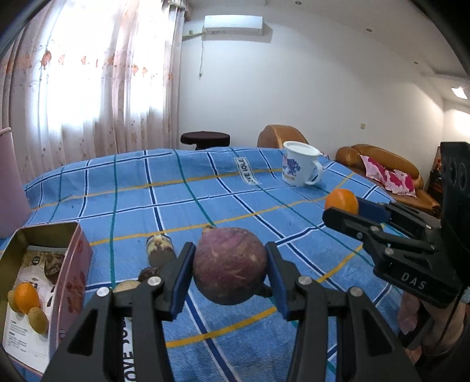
Confirm or deny: the purple round fruit is wider than 10 centimetres. -> no
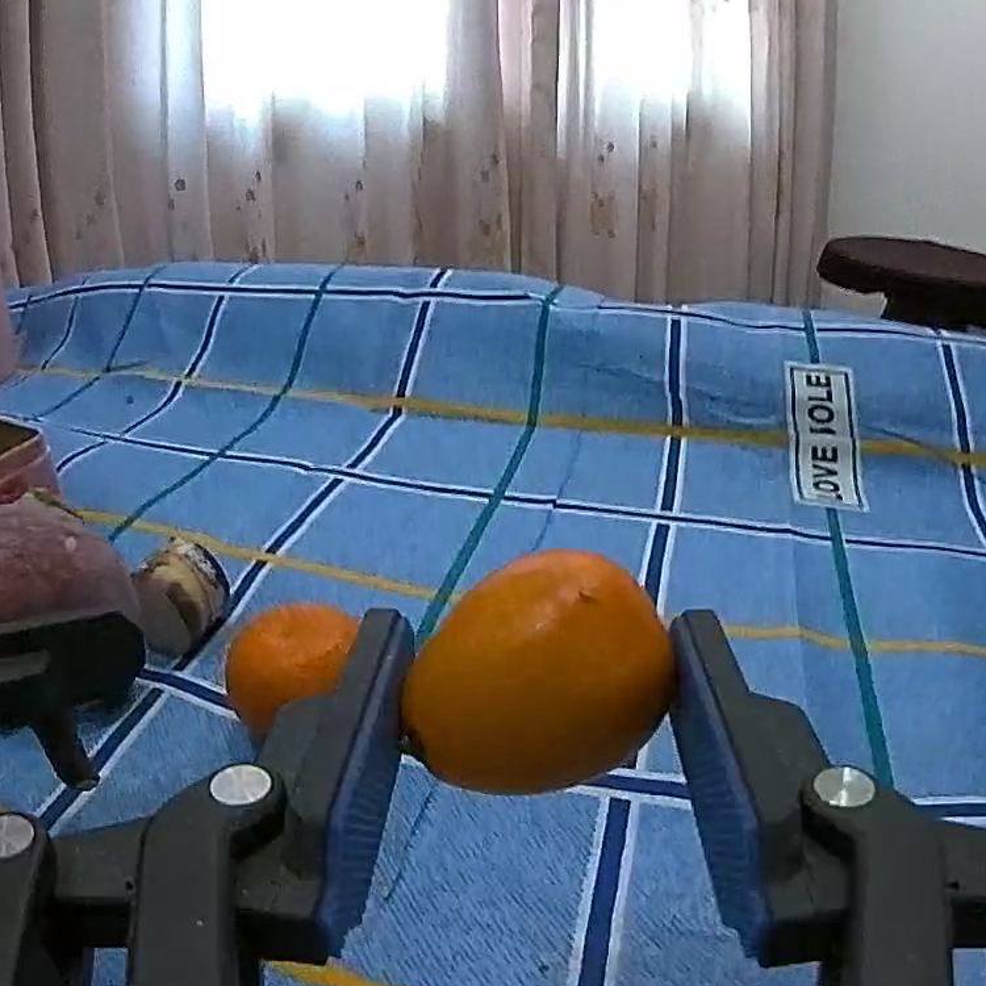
Confirm or deny: the orange is wider than 2.7 centimetres. -> yes
